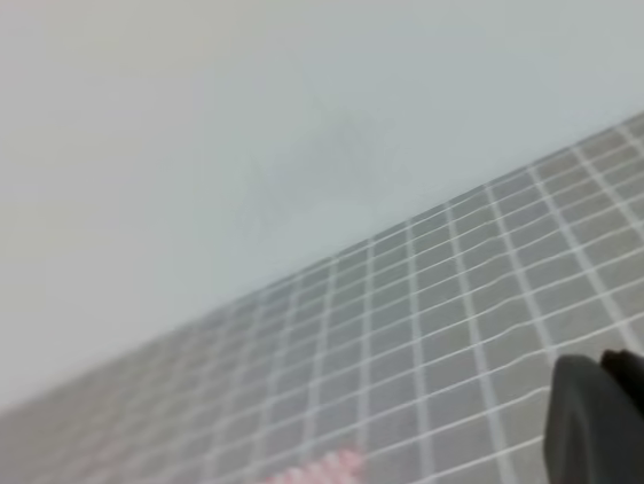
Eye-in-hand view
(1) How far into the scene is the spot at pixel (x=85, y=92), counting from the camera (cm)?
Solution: 75 centimeters.
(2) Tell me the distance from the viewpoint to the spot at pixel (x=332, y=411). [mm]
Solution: 520 millimeters.
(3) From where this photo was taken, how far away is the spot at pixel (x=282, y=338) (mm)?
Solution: 673 millimeters.
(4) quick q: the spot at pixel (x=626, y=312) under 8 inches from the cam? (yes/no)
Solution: No.
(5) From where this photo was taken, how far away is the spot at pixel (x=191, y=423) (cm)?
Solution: 61 centimeters.
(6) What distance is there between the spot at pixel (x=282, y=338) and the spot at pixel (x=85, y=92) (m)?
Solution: 0.34 meters.
